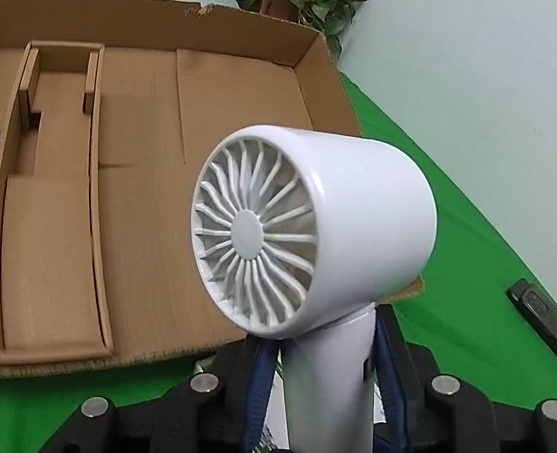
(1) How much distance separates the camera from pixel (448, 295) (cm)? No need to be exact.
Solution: 43
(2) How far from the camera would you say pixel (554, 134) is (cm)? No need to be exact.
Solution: 51
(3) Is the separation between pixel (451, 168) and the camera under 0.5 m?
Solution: no
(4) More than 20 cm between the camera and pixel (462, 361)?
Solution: yes
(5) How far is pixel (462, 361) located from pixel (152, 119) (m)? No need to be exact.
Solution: 0.43
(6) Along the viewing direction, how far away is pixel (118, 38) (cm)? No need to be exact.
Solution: 36
